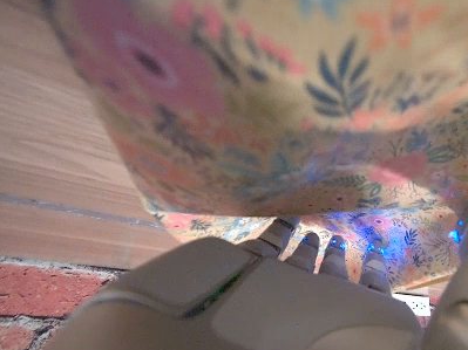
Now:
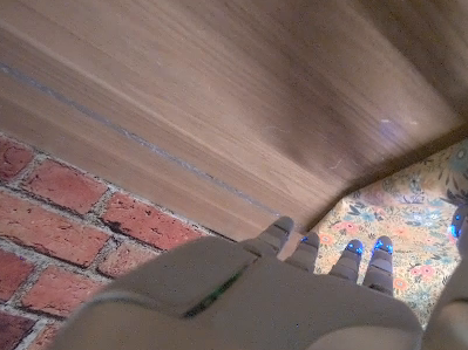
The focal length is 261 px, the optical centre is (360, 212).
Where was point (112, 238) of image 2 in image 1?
out of view
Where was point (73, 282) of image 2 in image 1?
out of view
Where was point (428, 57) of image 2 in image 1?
out of view
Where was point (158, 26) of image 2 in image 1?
out of view
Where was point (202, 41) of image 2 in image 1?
out of view
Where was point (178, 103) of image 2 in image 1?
out of view
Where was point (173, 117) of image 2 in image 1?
out of view
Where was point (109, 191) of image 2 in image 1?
out of view
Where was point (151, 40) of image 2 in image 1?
out of view
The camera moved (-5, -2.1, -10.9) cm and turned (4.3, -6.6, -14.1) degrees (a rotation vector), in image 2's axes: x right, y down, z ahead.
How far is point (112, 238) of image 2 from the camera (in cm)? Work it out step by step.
In image 1: out of view, so can't triangulate
Depth ≈ 45.1 cm
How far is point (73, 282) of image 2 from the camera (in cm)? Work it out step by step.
In image 1: out of view, so can't triangulate
Depth ≈ 41.5 cm
